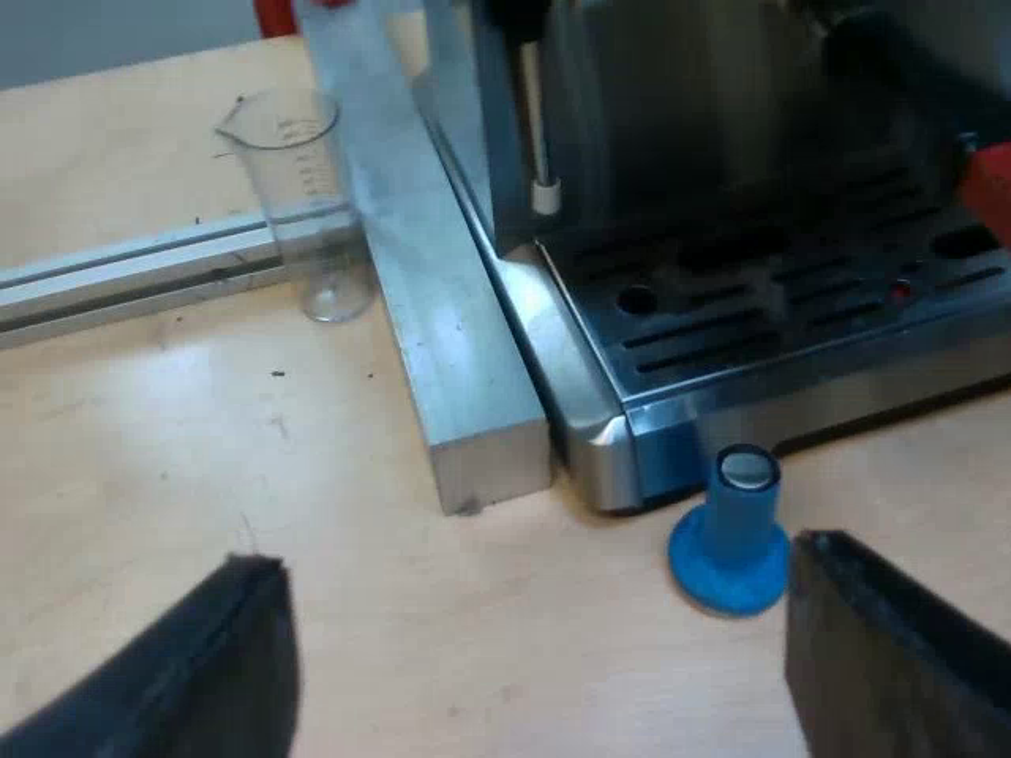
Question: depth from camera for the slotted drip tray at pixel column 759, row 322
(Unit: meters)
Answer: 0.419 m

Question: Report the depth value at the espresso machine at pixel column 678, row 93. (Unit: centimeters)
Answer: 43.3 cm

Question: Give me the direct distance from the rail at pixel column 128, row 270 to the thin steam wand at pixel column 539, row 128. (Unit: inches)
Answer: 9.7 in

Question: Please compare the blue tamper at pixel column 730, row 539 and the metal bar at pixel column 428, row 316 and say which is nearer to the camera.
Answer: the blue tamper

